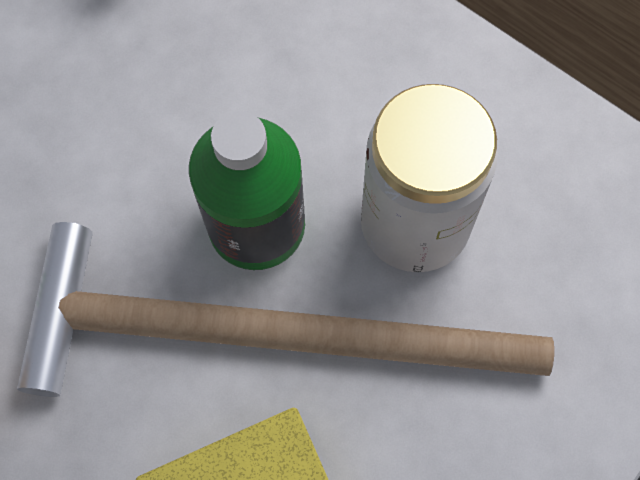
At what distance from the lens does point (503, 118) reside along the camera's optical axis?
67.1 cm

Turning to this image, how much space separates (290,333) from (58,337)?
0.146 m

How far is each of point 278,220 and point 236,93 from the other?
0.153 m

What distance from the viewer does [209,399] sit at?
1.980ft

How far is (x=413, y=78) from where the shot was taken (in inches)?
26.87

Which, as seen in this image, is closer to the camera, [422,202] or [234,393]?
[422,202]

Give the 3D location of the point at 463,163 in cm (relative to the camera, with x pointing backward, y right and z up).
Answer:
(-51.6, 7.8, 4.2)

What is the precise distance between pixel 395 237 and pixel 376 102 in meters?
0.139

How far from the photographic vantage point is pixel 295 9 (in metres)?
0.704

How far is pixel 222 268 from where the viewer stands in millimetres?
634

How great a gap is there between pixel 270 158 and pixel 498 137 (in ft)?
0.666

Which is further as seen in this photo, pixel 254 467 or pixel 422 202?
pixel 254 467

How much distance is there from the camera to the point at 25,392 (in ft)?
1.964

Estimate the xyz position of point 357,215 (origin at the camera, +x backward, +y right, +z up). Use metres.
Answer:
(-0.646, 0.026, 0.017)

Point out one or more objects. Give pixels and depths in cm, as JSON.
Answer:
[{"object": "hammer", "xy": [241, 327], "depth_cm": 59.4}]

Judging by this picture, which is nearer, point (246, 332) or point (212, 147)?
point (212, 147)

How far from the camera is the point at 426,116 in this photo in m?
0.526

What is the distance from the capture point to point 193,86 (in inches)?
26.86
